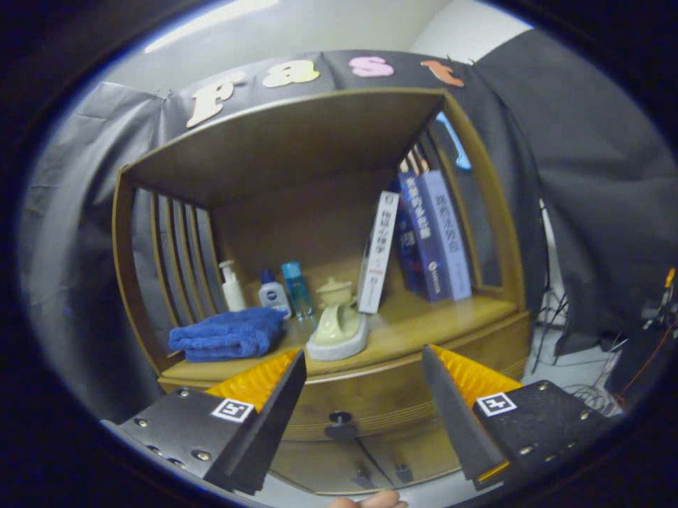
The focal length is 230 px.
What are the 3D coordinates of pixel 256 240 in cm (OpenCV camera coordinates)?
(-22.2, -4.1, 59.0)

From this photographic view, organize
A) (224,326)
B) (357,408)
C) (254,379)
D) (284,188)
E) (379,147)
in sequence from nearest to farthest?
(254,379) < (357,408) < (224,326) < (379,147) < (284,188)

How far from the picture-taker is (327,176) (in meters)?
0.576

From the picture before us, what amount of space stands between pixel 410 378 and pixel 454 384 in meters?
0.162

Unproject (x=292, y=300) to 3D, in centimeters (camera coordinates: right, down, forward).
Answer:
(-10.7, 11.8, 50.4)

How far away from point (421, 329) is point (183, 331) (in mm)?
359

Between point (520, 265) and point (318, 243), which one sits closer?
point (520, 265)

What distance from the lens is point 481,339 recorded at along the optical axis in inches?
8.49

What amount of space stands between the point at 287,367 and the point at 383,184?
1.906 ft

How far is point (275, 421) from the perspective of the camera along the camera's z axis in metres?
0.072

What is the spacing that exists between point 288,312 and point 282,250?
184 millimetres

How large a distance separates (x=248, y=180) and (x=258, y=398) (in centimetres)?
51.8

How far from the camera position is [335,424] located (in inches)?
8.30

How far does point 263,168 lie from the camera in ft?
1.471

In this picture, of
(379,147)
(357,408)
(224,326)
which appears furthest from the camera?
(379,147)

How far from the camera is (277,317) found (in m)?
0.391

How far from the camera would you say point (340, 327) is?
0.862 ft

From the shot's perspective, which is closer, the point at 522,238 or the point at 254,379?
the point at 254,379

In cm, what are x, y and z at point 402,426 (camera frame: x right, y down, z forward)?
(7.5, 26.0, 21.2)

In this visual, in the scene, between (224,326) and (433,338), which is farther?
(224,326)

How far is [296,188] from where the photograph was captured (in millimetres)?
596

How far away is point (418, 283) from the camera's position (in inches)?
16.79

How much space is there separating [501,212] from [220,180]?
519 mm
